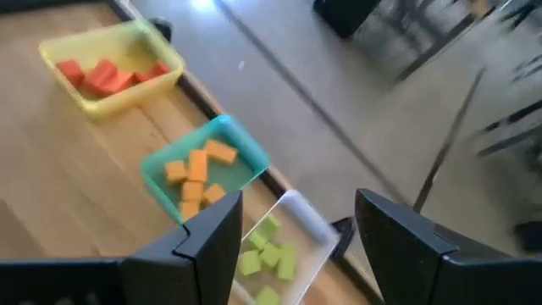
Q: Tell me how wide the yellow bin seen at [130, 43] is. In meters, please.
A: 0.193 meters
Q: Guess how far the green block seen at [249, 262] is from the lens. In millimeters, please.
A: 466 millimeters
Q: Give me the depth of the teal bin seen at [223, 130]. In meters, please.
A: 0.533 meters
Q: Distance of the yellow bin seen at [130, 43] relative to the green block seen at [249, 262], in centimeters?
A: 46.9 centimeters
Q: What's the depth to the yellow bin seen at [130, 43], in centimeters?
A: 53.2 centimeters
